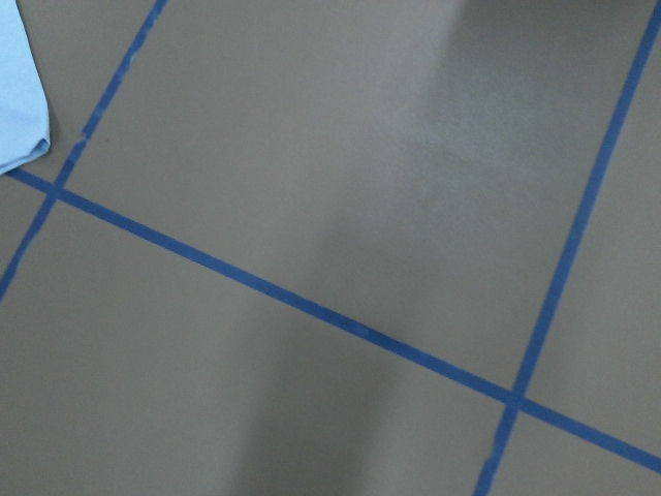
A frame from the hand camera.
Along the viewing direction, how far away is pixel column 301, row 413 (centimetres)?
Depth: 35.5cm.

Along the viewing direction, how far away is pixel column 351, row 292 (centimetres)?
Depth: 36.9cm.

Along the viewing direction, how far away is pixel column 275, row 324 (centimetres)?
Depth: 36.9cm.

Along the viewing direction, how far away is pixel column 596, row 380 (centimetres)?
Depth: 34.6cm.

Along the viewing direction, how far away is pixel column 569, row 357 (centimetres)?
Depth: 35.0cm.

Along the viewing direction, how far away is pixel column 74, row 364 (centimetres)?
Depth: 37.3cm.

